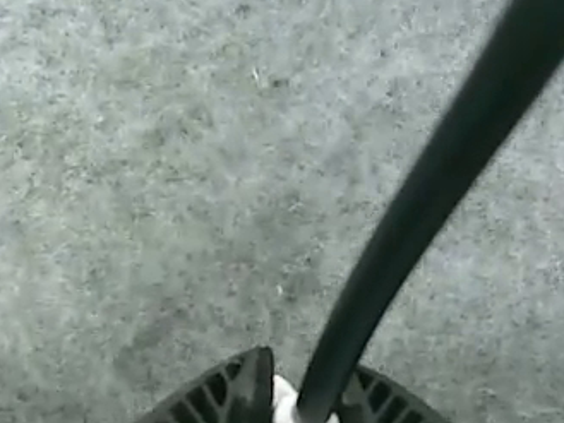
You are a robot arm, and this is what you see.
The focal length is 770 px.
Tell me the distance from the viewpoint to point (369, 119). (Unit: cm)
19.7cm.
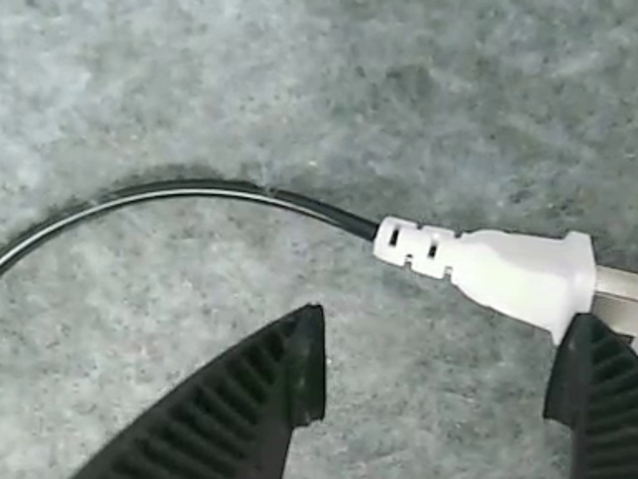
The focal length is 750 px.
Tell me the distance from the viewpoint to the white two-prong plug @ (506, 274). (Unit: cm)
12.3cm.
